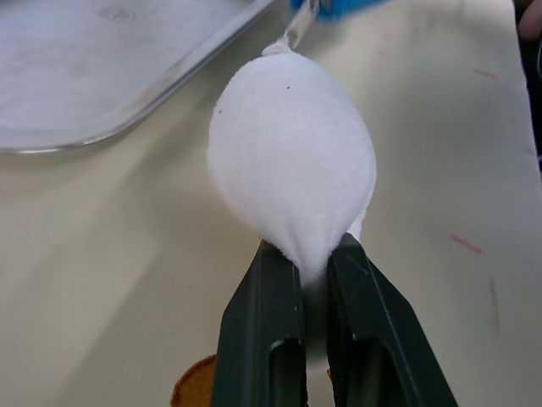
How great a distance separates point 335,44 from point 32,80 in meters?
0.205

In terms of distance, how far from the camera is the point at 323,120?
8.1cm

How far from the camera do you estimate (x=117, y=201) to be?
5.41 inches

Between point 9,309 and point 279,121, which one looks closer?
point 279,121

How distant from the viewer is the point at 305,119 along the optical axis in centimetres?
7.9

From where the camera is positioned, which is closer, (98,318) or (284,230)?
(284,230)

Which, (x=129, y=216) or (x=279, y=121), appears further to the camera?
(x=129, y=216)

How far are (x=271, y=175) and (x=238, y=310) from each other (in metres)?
0.030

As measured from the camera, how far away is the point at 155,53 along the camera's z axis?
0.690ft

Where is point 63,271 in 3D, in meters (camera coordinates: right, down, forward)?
(-0.073, 0.024, 0.117)

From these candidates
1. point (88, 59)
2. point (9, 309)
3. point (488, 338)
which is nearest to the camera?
point (9, 309)

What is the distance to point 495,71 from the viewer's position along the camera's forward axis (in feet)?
0.921

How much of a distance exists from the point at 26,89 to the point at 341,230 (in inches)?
7.35

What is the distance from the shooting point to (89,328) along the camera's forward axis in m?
0.108

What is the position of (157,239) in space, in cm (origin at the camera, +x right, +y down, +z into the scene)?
(-4.5, 1.4, 13.0)

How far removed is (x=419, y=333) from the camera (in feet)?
0.198

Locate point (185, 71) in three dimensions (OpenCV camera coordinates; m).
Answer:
(-0.045, -0.069, 0.172)

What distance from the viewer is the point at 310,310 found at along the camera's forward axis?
71mm

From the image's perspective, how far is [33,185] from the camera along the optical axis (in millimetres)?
134

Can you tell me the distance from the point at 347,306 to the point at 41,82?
199mm

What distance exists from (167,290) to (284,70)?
3.30 inches

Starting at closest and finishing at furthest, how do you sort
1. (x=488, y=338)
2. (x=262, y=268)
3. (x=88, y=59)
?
(x=262, y=268) → (x=488, y=338) → (x=88, y=59)

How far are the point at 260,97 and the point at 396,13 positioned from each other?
0.322m
